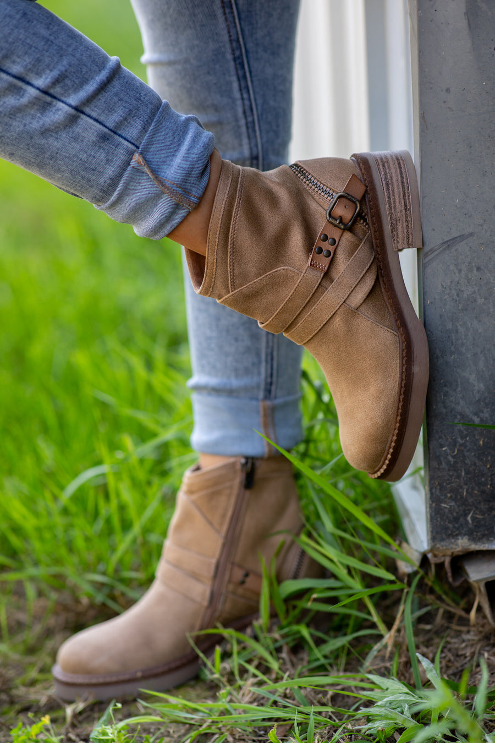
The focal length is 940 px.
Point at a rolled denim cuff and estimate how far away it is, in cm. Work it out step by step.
Location: (164, 175)
Edges: (134, 230), (195, 117)
Size in pixels = √((195 - 134)² + (230 - 117)²) = 128 px
Real size ≈ 9.3 cm
Depth = focal length × real size / size in pixels = 940 × 9.3 / 128 = 68.3 cm
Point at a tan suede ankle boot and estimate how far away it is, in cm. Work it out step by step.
Location: (331, 286)
Edges: (278, 168), (410, 460)
Size in pixels = √((410 - 278)² + (460 - 168)²) = 320 px
Real size ≈ 24.2 cm
Depth = focal length × real size / size in pixels = 940 × 24.2 / 320 = 71.1 cm
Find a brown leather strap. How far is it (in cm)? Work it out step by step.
Location: (317, 259)
Edges: (276, 332), (360, 180)
Size in pixels = √((360 - 276)² + (332 - 180)²) = 174 px
Real size ≈ 13.0 cm
Depth = focal length × real size / size in pixels = 940 × 13.0 / 174 = 70.2 cm
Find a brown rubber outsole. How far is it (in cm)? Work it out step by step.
Location: (410, 329)
Edges: (388, 153), (401, 476)
Size in pixels = √((401 - 388)² + (476 - 153)²) = 323 px
Real size ≈ 24.5 cm
Depth = focal length × real size / size in pixels = 940 × 24.5 / 323 = 71.3 cm
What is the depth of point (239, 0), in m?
0.790
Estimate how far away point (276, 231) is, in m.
0.706
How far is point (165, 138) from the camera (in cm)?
67.7
